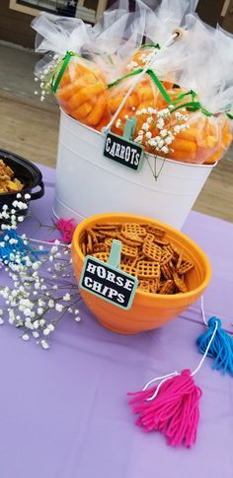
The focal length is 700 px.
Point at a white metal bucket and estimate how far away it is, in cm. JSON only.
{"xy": [120, 181], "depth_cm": 123.2}
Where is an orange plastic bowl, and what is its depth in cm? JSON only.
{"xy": [144, 301], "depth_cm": 100.2}
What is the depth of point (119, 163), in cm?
121.1
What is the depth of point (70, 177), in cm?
130.5
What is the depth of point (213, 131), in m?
1.20
